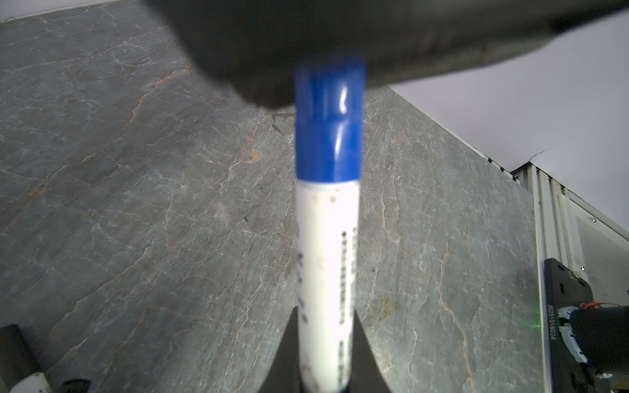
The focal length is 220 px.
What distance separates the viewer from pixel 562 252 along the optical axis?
36.2 centimetres

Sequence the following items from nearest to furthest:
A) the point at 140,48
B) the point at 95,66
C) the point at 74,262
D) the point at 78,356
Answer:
the point at 78,356, the point at 74,262, the point at 95,66, the point at 140,48

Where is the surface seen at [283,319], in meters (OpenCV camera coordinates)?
(-0.031, 0.103, 0.193)

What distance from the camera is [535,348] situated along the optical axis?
0.259 meters

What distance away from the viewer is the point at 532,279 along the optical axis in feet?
1.016

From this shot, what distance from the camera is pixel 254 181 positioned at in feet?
0.815

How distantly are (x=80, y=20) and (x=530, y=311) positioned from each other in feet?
2.191

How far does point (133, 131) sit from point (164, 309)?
17.3 centimetres

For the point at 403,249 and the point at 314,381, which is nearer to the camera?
the point at 314,381

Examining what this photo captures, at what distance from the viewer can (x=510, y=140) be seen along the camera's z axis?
0.451 meters

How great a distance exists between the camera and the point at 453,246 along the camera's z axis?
0.961ft

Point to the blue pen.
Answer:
[326, 272]

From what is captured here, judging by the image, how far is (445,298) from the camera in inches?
9.95

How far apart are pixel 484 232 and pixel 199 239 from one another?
0.372m

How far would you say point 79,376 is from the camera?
0.471 feet

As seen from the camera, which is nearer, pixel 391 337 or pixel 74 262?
pixel 74 262

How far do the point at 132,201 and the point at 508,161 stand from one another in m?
0.645

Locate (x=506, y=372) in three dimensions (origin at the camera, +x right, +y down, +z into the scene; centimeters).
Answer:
(19.8, 17.7, 23.4)
